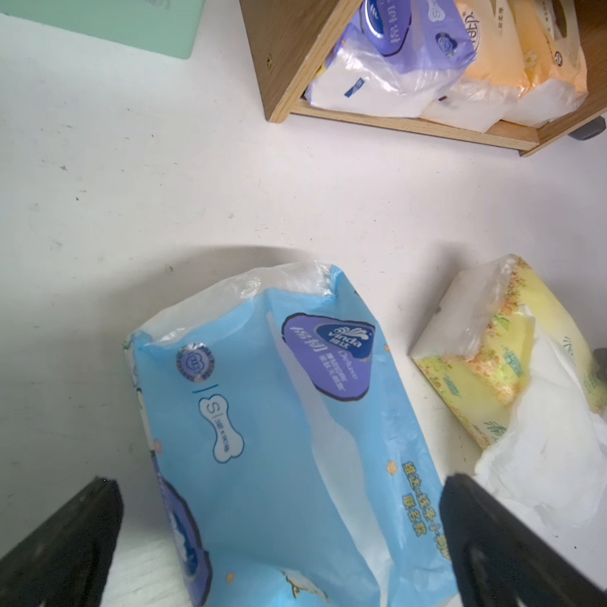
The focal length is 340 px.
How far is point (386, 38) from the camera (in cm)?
19.0
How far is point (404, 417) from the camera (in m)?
0.147
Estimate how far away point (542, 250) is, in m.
0.348
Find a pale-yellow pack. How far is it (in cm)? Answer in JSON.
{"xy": [473, 348], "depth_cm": 19.7}
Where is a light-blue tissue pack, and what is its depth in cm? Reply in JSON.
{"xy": [297, 477], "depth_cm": 12.0}
